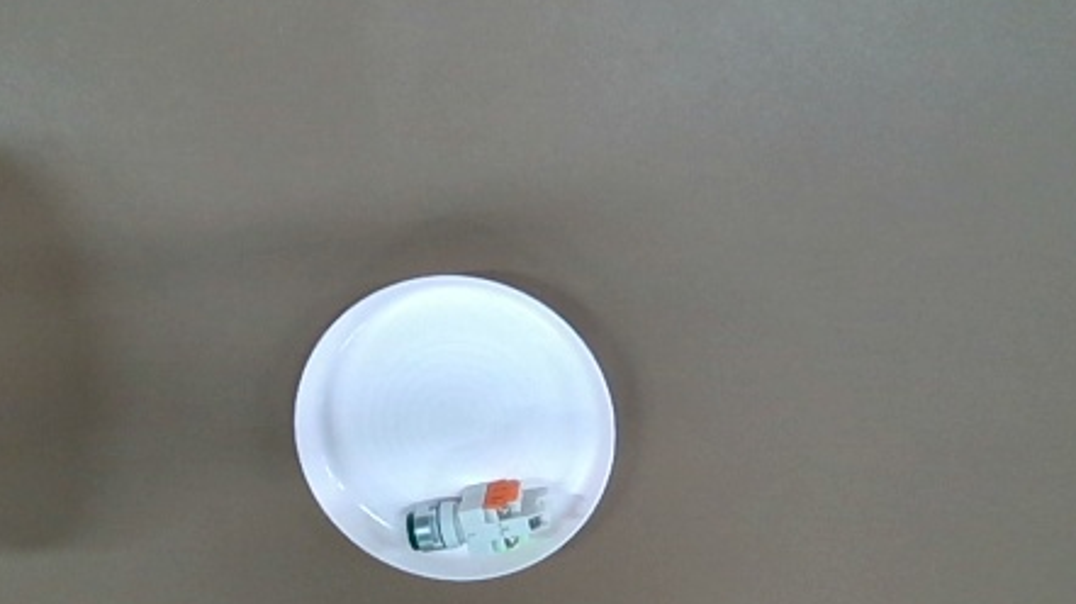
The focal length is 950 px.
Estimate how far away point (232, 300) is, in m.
0.546
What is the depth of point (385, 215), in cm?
52.6
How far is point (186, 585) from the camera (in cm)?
59.9
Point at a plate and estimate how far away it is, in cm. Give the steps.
Location: (446, 383)
Edge pixels: (295, 428), (614, 428)
Size in pixels = 614 - 295 = 319 px
True size ≈ 18.4 cm
Distance = focal length × true size / size in pixels = 950 × 18.4 / 319 = 54.8 cm
